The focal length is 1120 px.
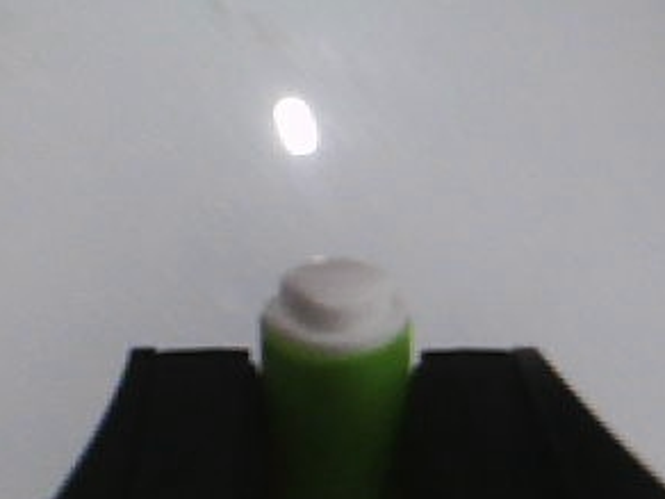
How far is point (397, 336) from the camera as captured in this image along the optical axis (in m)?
0.110

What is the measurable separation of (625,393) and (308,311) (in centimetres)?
23.5

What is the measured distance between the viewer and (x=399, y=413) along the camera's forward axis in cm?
11.2

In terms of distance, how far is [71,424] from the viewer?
32.3cm

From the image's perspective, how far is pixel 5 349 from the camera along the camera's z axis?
1.088ft

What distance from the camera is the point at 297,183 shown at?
1.154 ft

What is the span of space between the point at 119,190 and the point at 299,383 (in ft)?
0.830

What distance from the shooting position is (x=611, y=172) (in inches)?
13.88

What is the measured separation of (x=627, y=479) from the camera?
9.4cm

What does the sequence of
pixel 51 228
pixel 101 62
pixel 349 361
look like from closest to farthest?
pixel 349 361, pixel 51 228, pixel 101 62

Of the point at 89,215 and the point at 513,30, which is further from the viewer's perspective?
the point at 513,30

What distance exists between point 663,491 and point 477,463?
15mm

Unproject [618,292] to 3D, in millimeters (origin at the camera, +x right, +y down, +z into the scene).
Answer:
(84, 12, 337)

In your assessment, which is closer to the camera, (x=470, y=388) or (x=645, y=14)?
(x=470, y=388)

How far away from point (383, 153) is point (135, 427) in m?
0.258

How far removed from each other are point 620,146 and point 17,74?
198 mm

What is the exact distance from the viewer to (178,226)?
34.7 cm

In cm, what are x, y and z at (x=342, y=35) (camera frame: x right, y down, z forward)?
(0.4, -7.2, 37.3)

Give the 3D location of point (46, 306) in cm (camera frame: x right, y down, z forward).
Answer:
(-8.5, 1.7, 33.7)

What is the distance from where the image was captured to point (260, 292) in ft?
1.110

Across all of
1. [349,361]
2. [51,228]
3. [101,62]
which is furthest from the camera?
[101,62]

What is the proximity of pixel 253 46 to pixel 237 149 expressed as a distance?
39 millimetres

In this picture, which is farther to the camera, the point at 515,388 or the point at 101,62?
the point at 101,62
